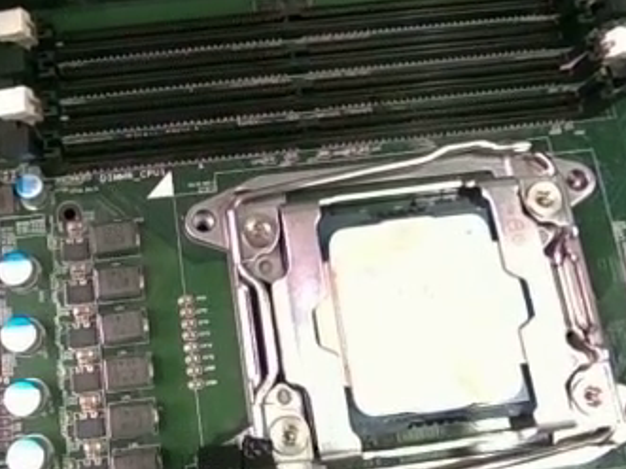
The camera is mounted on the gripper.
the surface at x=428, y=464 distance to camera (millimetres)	177
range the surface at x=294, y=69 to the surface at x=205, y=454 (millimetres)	96
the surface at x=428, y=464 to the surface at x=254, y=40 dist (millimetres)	110
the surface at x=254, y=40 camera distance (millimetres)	192
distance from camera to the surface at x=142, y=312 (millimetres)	171
